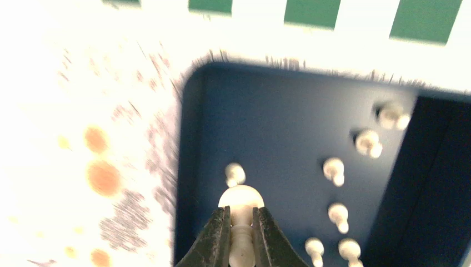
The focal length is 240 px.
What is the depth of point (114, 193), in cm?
24.5
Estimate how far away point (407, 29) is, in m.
0.164
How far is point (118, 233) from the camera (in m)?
0.259
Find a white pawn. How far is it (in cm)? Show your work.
Location: (337, 209)
Endpoints: (337, 203), (338, 229)
Apparent size = √((338 - 337)² + (229 - 203)²) = 26 px
Physical size ≈ 2.2 cm
Distance from the camera = focal length × physical size / apparent size = 240 × 2.2 / 26 = 20.3 cm
